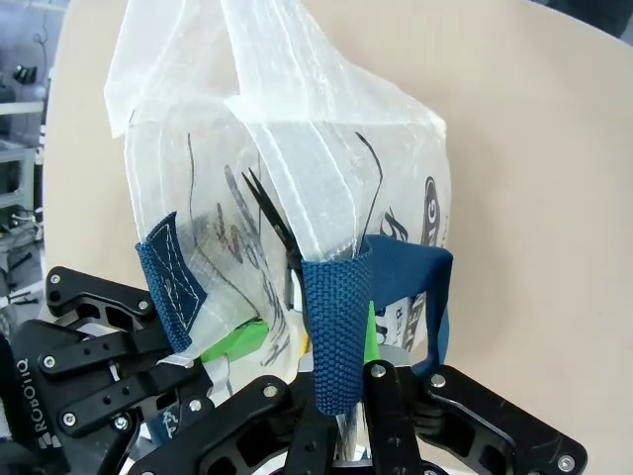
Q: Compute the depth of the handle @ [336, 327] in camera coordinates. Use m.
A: 0.089
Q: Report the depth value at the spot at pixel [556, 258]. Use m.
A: 0.327
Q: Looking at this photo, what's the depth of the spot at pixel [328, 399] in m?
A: 0.091
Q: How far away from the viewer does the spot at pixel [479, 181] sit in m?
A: 0.336
